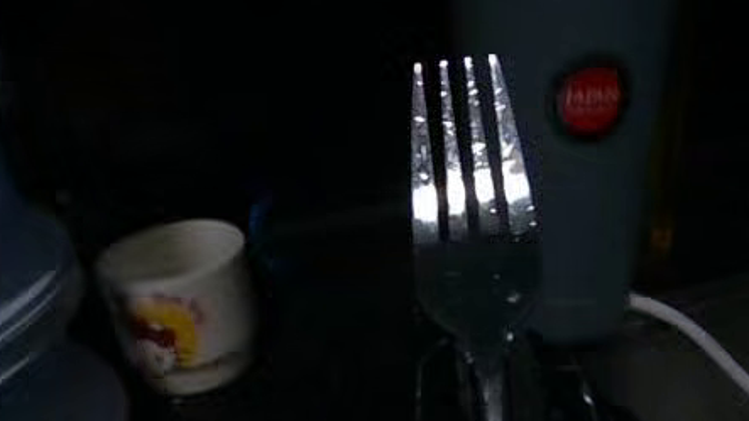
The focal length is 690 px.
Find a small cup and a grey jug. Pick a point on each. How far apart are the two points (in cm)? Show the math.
Small cup: at (180, 305), depth ≈ 39.7 cm
Grey jug: at (570, 120), depth ≈ 37.9 cm
Difference in the image plane ≈ 24.4 cm
Depth difference = 39.7 − 37.9 = 1.8 cm
Straight-line distance = √(difference in the image plane² + depth difference²) = √(24.4² + 1.8²) = 24.5 cm
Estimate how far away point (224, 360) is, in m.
0.425
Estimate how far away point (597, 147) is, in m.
0.388
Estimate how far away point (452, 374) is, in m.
0.088
